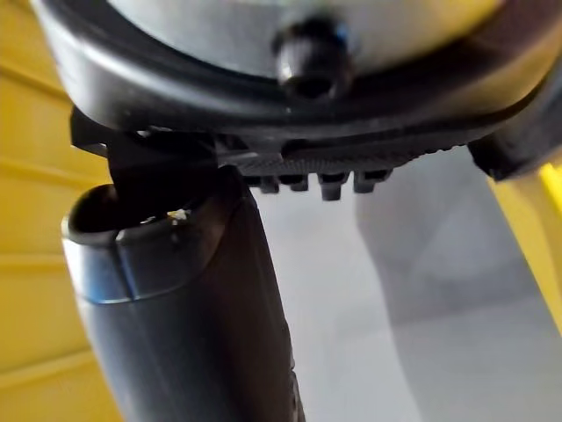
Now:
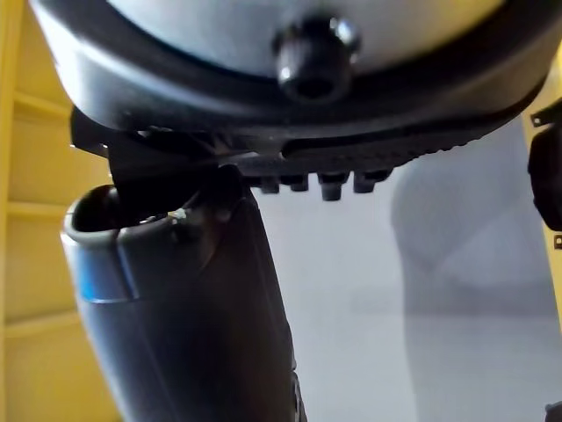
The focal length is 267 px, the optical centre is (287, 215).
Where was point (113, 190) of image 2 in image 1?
on the gripper
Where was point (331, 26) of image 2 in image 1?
moved
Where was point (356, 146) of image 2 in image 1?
on the gripper
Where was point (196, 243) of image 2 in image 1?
on the gripper
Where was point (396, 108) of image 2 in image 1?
on the gripper
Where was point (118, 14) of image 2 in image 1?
on the gripper
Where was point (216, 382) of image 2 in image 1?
on the gripper
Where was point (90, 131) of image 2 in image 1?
on the gripper
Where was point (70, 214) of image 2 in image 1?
on the gripper
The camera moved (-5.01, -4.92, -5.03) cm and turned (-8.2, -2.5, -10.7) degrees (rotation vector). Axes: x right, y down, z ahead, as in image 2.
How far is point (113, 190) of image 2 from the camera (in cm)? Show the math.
Same point in image 1: it moves with the camera, so can't triangulate
Estimated depth ≈ 6.5 cm
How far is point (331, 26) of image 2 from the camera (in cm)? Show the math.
Same point in image 1: it moved, so can't triangulate
Estimated depth ≈ 4.8 cm
